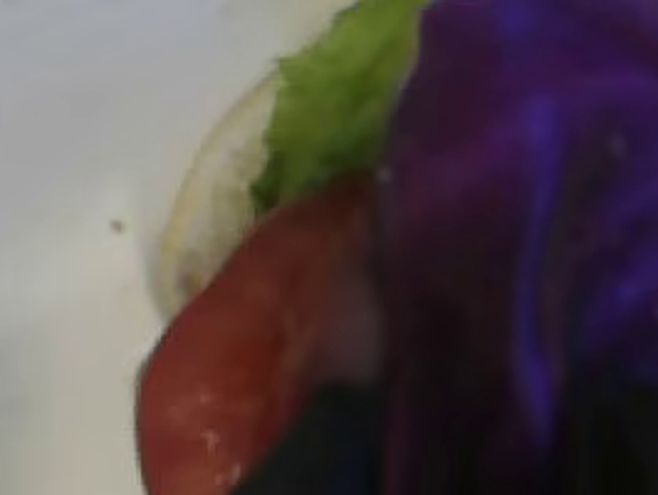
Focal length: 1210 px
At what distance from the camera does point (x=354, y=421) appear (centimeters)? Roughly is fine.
I'd estimate 11 cm.
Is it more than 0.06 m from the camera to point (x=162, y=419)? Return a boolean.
true
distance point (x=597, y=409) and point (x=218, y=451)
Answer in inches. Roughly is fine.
Close to 2 in.
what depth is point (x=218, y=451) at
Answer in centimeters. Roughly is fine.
Its depth is about 15 cm.
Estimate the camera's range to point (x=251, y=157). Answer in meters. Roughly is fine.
About 0.16 m from the camera.
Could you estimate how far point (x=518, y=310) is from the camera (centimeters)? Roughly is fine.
I'd estimate 10 cm.
